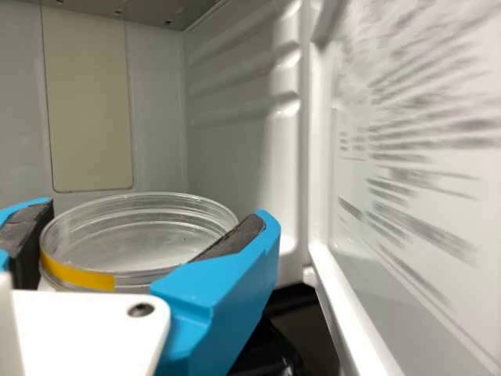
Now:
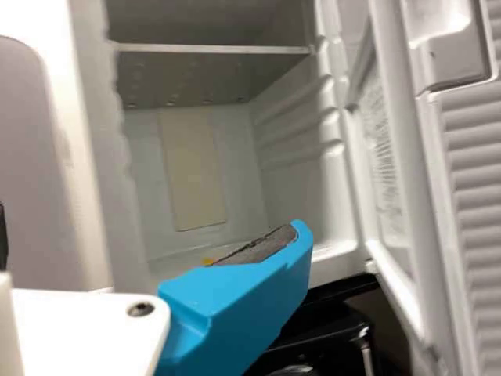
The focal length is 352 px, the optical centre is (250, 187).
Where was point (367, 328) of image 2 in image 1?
[294, 368]
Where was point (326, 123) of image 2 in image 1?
[282, 67]
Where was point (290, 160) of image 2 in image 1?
[226, 118]
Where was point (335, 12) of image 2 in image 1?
out of view
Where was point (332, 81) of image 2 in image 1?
[299, 2]
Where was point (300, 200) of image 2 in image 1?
[230, 173]
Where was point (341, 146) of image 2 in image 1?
[297, 104]
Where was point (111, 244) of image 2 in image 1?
out of view
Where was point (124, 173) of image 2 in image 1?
out of view
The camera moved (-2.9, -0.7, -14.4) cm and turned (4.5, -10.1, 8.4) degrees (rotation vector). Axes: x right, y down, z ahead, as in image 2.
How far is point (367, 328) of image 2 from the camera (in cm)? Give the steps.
Same point in image 1: (294, 368)
Lens distortion: small
Without the rotation = (294, 368) rotated by (-4.5, 10.1, -8.4) degrees = (394, 400)
Shift in y = 400 - 328 = 72 px
Pixels from centre = 400 - 187 = 213 px
Depth = (focal length · move down - pixels from centre · move ahead) / shift = (352 · (-0.7) - 213 · (-14.4)) / 72 = (-246.4 - (-3067.2)) / 72 = 2820.8 / 72 = 39.2 cm
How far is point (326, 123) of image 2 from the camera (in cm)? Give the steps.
Same point in image 1: (282, 67)
Lens distortion: small
Without the rotation = (282, 67) rotated by (-4.5, 10.1, -8.4) degrees = (328, 86)
Shift in y = 86 - 123 = -37 px
Pixels from centre = 86 - 187 = -101 px
Depth = (focal length · move down - pixels from centre · move ahead) / shift = (352 · (-0.7) - (-101) · (-14.4)) / (-37) = (-246.4 - 1454.4) / (-37) = -1700.8 / (-37) = 46.0 cm
